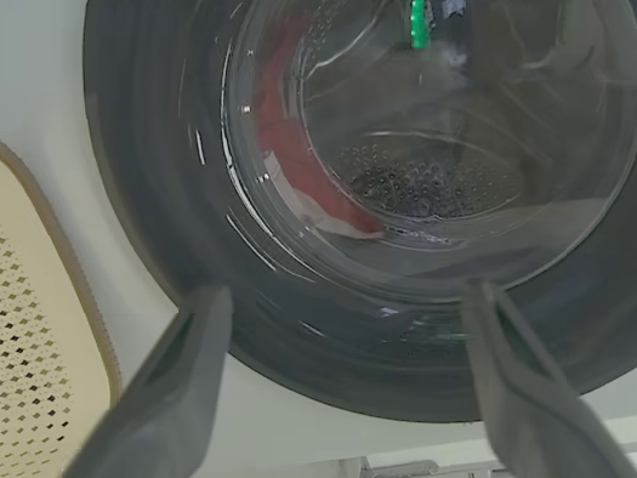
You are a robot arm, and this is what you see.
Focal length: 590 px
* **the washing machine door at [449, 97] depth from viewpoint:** 462 mm
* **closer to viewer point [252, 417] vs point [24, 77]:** point [24, 77]
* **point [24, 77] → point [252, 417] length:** 334 mm
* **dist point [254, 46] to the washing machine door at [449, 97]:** 157 mm
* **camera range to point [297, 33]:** 469 mm
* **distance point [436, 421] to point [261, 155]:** 256 mm
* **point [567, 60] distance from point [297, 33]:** 204 mm
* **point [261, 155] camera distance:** 494 mm
